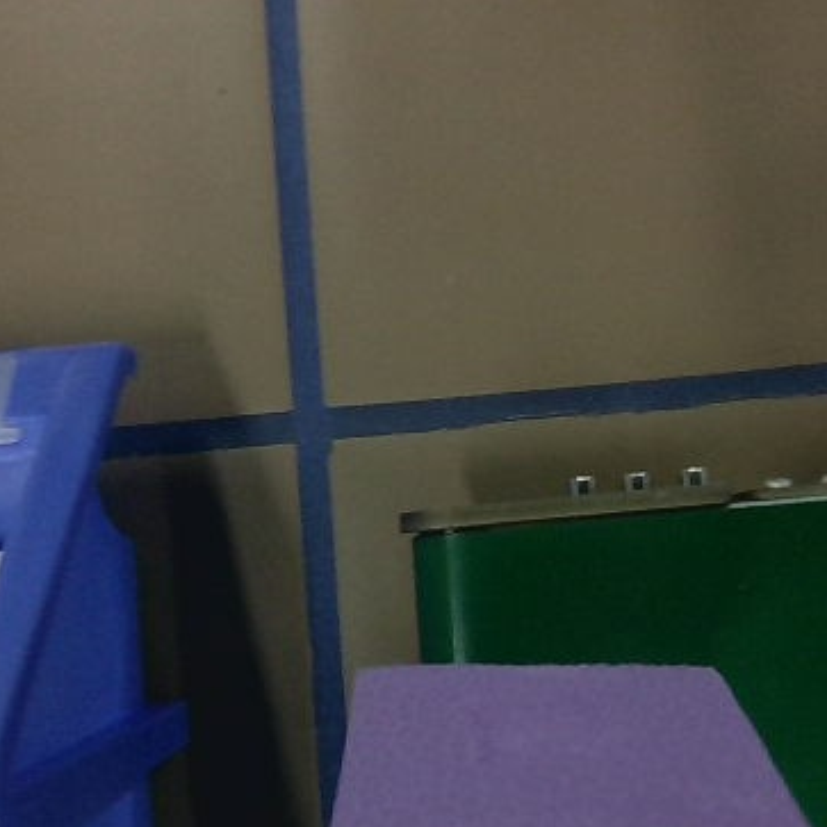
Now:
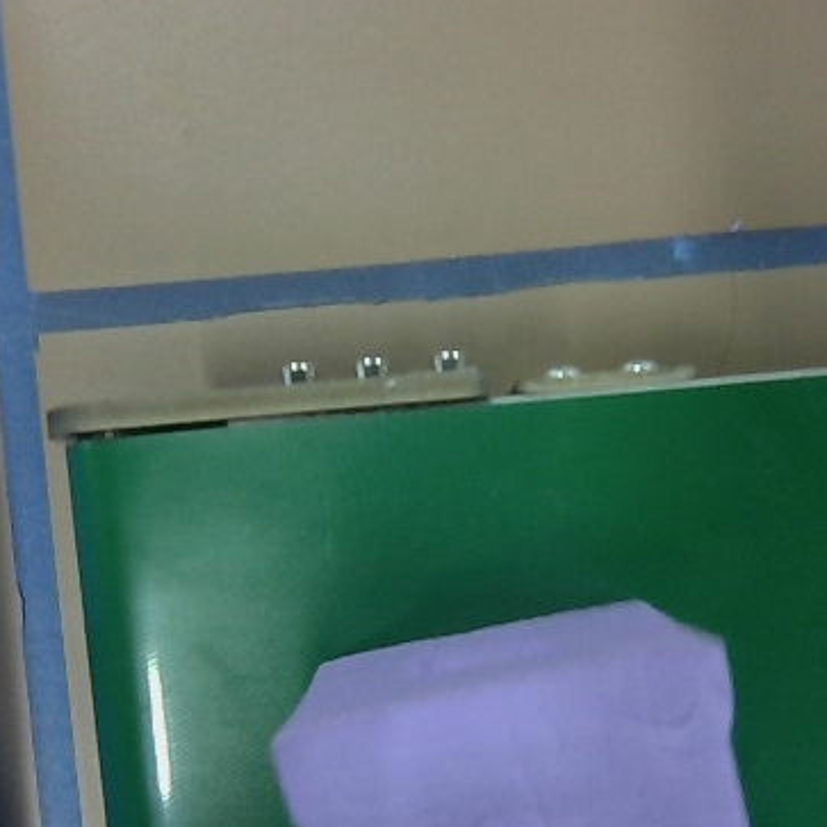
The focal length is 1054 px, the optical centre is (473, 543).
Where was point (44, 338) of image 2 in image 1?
[337, 443]
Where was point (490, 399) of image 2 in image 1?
[728, 505]
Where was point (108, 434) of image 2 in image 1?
[450, 530]
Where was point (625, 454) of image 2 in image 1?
out of view
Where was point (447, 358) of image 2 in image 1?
[653, 459]
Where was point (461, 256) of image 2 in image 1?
[662, 378]
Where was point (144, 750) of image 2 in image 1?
hidden
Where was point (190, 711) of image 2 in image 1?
hidden
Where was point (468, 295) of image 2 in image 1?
[668, 409]
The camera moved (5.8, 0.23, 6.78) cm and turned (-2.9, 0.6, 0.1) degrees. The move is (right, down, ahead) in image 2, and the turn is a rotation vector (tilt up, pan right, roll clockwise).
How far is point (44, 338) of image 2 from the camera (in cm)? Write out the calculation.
Same point in image 1: (337, 443)
Lens distortion: small
With the camera's turn undone = (337, 443) rotated by (2.9, -0.6, -0.1) degrees = (325, 389)
Disparity in x = 325 - 44 = 281 px
Pixels from centre = 325 - 473 = -148 px
Depth = (focal length * move right - pixels from centre * move ahead) / disparity = (1054 * 5.8 - (-148) * 6.78) / 281 = (6113.2 - (-1003.44)) / 281 = 7116.64 / 281 = 25.3 cm
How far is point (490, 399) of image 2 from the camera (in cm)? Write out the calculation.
Same point in image 1: (728, 505)
Lens distortion: small
With the camera's turn undone = (728, 505) rotated by (2.9, -0.6, -0.1) degrees = (717, 451)
Disparity in x = 717 - 490 = 227 px
Pixels from centre = 717 - 473 = 244 px
Depth = (focal length * move right - pixels from centre * move ahead) / disparity = (1054 * 5.8 - 244 * 6.78) / 227 = (6113.2 - 1654.32) / 227 = 4458.88 / 227 = 19.6 cm
